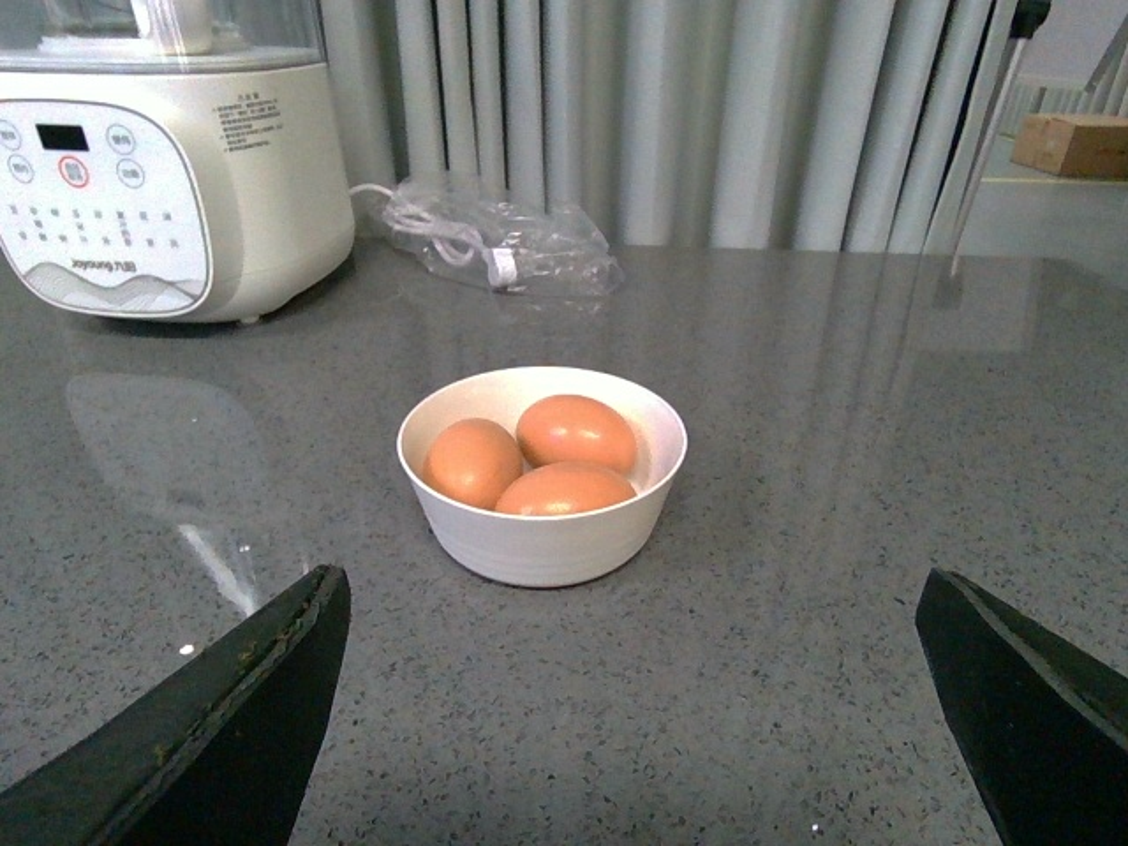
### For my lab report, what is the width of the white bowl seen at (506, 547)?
109 millimetres

